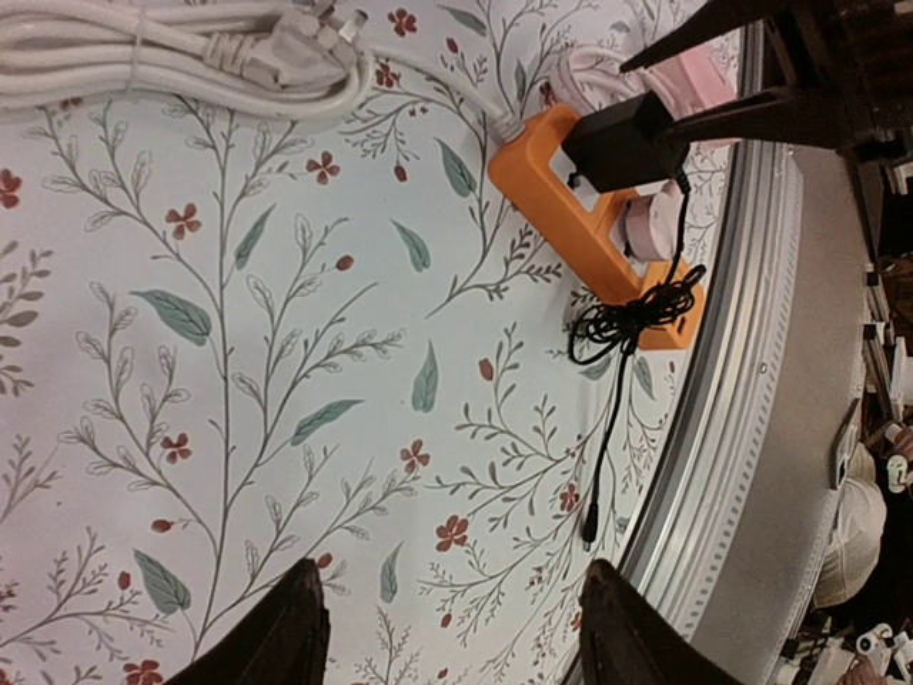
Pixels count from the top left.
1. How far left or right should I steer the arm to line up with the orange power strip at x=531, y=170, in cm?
right: 3.5 centimeters
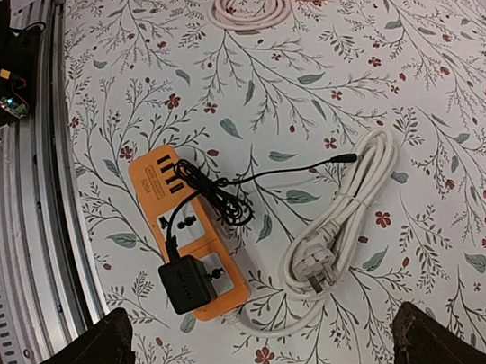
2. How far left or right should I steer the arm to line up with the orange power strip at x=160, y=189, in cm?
left: 8.6 centimeters
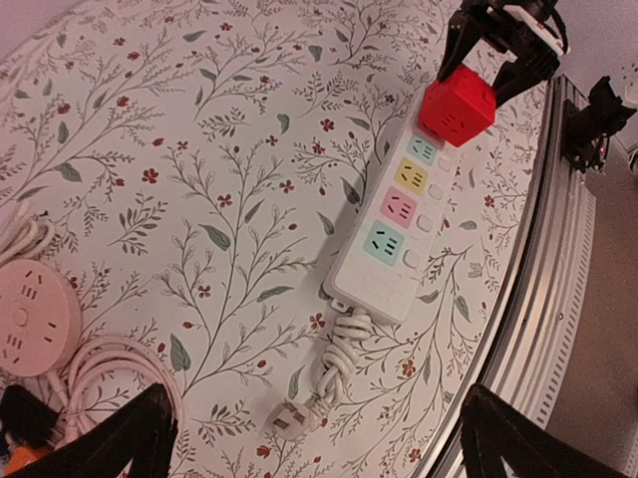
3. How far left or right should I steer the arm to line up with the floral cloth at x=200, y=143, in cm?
left: 11.8 centimeters
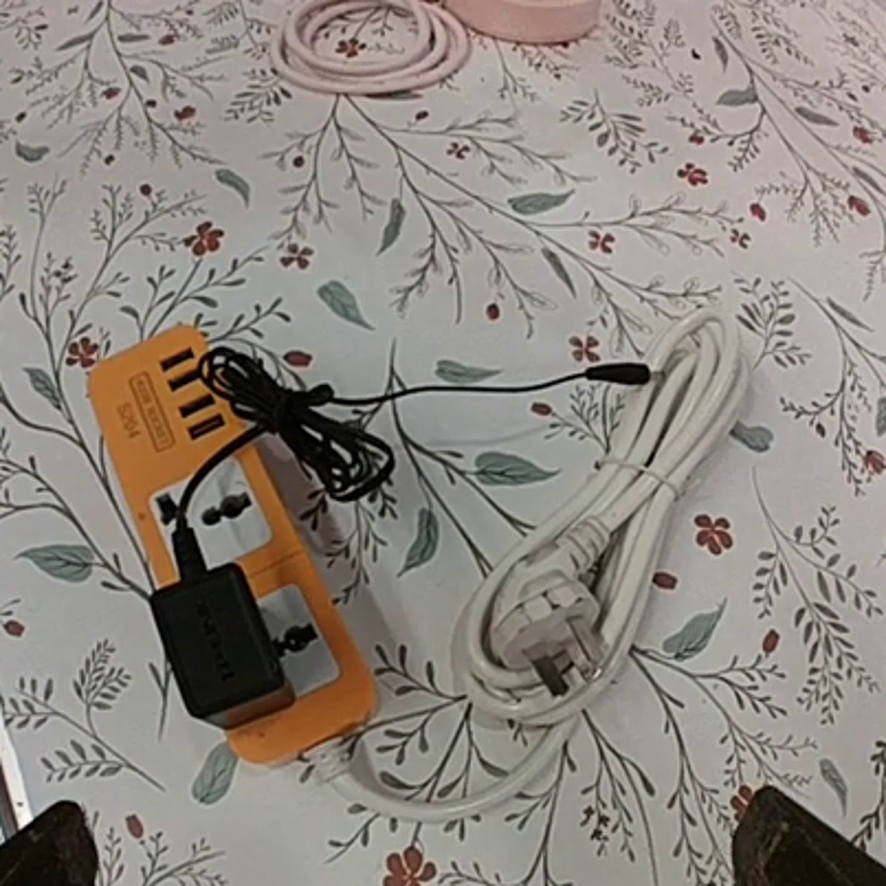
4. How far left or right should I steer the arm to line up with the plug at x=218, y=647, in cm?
left: 4.7 centimeters
